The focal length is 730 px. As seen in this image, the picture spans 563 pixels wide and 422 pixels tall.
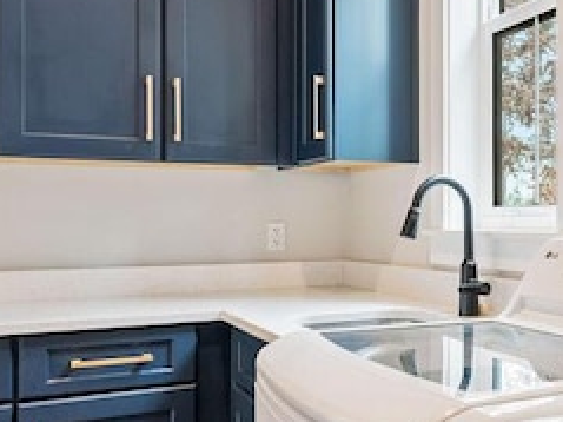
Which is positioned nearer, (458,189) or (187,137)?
(458,189)

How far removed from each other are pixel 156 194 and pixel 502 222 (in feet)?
4.35

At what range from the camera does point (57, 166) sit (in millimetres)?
2744

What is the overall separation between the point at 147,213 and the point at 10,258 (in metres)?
0.45

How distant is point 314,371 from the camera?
97 cm

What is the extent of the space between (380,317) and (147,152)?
1.12 metres

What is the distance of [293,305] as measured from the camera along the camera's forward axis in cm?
233

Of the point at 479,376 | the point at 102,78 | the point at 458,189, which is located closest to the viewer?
the point at 479,376

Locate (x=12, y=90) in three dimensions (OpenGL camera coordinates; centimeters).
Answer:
(-75, 35, -241)

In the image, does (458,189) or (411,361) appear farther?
(458,189)

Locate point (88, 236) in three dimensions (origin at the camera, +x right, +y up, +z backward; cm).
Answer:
(-64, -10, -278)

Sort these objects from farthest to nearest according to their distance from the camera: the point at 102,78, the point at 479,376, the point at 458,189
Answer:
the point at 102,78 > the point at 458,189 > the point at 479,376

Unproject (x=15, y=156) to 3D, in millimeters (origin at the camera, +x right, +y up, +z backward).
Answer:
(-754, 155, -2436)

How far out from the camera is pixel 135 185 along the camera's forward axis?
112 inches

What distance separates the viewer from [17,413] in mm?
2104

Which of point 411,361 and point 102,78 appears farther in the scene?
point 102,78

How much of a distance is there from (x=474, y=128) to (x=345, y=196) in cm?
87

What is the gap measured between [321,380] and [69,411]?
1381 mm

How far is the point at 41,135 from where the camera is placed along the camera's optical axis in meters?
2.44

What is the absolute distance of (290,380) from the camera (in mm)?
990

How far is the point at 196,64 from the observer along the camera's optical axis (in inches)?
102

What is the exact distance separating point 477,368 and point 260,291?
6.43 ft

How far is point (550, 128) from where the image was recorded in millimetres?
1956
